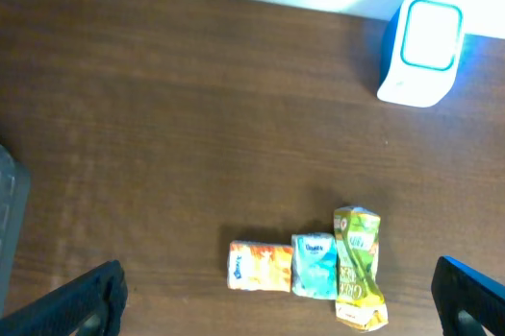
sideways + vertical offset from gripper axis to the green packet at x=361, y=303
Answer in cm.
9 centimetres to the right / 22 centimetres down
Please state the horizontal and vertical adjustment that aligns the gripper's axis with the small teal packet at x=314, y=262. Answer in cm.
4 centimetres to the right / 19 centimetres down
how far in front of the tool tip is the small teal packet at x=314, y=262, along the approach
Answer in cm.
around 21 centimetres
